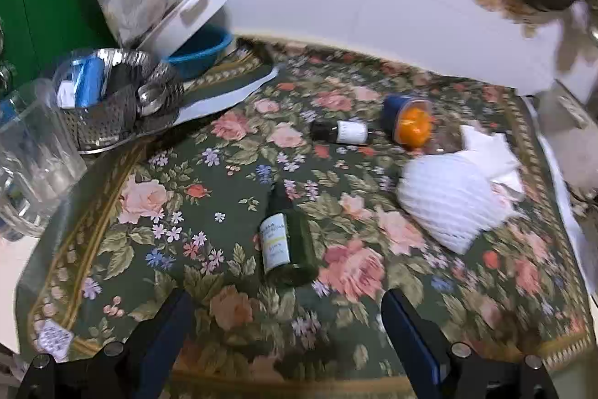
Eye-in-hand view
Suppose the metal strainer and the dark green bottle at pixel (286, 239) swapped spots. In the image, which side of the dark green bottle at pixel (286, 239) would the metal strainer then be on: right or left?
Answer:
Right
If detections are sorted by top-left-origin y in descending order, which comes first, the metal strainer or the dark green bottle at pixel (286, 239)?
Answer:
The dark green bottle
After rotating the image 360 degrees, does the dark green bottle at pixel (286, 239) appear to the left of the metal strainer?
Answer:
No
